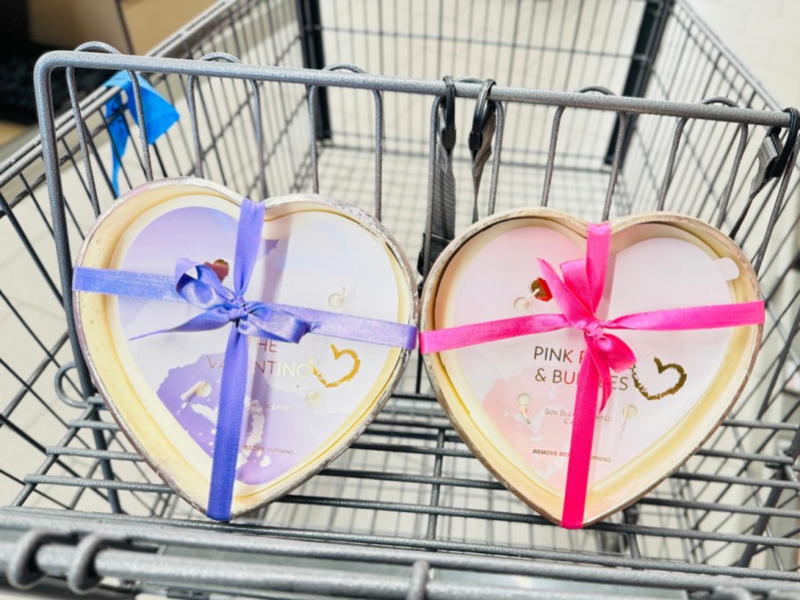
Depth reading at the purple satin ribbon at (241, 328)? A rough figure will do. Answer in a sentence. The purple satin ribbon at (241, 328) is at a depth of 442 mm.
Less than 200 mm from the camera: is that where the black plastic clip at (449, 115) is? nope
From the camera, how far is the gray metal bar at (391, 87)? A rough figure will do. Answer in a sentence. The camera's distance to the gray metal bar at (391, 87) comes out to 443 mm.
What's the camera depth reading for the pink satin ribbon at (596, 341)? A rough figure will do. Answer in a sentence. The photo places the pink satin ribbon at (596, 341) at a depth of 439 mm.
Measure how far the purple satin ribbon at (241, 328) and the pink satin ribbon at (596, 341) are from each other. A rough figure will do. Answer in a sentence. The distance from the purple satin ribbon at (241, 328) to the pink satin ribbon at (596, 341) is 200 mm.
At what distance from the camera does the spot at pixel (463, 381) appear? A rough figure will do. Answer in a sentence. In camera coordinates, the spot at pixel (463, 381) has a depth of 465 mm.
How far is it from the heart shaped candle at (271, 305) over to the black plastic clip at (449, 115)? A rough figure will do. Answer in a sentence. The straight-line distance between the heart shaped candle at (271, 305) and the black plastic clip at (449, 115) is 146 mm.
